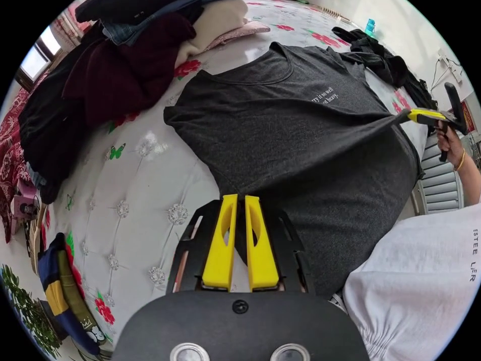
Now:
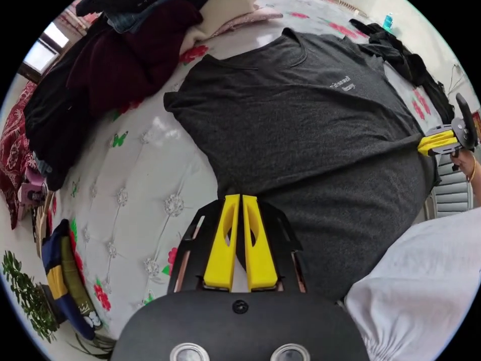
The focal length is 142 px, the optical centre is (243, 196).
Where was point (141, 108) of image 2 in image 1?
[137, 121]
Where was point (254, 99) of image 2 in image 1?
[248, 113]
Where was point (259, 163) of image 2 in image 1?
[256, 171]
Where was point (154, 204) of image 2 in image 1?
[157, 213]
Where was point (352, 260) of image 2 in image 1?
[345, 252]
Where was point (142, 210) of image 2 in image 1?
[145, 221]
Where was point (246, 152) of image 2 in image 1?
[244, 162]
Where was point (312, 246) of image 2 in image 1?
[308, 242]
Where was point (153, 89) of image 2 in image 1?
[149, 103]
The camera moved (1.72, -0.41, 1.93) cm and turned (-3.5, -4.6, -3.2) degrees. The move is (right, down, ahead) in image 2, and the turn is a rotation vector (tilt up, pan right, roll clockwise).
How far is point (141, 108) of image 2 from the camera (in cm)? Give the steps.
In image 1: (137, 121)
Lens distortion: too large to triangulate
Estimated depth ≈ 22.2 cm
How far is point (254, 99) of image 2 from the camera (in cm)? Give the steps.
In image 1: (248, 113)
Lens distortion: too large to triangulate
Estimated depth ≈ 19.1 cm
